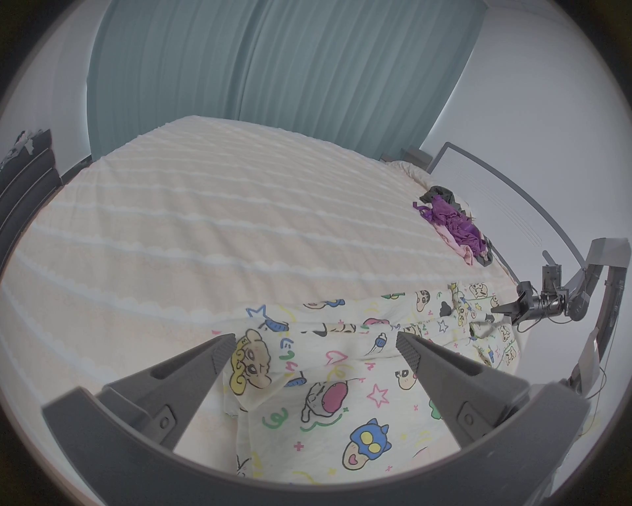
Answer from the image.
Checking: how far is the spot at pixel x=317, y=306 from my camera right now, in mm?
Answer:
178 mm
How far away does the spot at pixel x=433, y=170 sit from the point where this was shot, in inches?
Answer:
51.8 in
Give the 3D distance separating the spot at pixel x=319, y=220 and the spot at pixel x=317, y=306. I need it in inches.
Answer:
7.7 in
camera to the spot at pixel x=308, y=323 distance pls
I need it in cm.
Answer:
15.0 cm
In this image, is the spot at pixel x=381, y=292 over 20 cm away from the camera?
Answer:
yes
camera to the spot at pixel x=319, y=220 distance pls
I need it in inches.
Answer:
13.0 in
